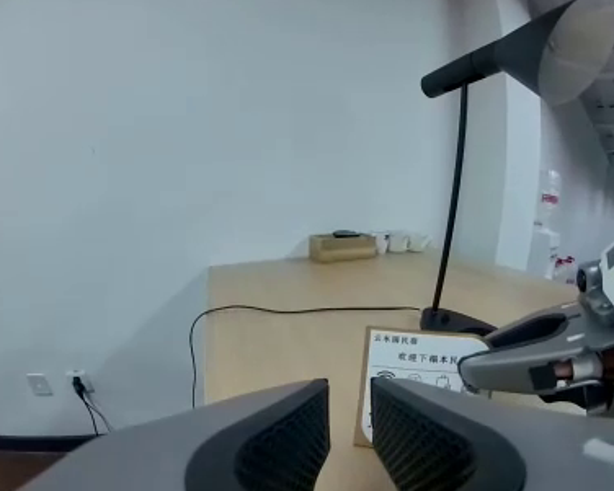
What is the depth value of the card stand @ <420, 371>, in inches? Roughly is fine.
7 in.
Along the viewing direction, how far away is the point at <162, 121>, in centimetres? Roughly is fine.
69 cm.
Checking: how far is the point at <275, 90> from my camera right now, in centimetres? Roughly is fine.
79 cm.
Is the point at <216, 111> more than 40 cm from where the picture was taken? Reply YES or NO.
YES.
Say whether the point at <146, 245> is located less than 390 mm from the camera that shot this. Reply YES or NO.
NO.
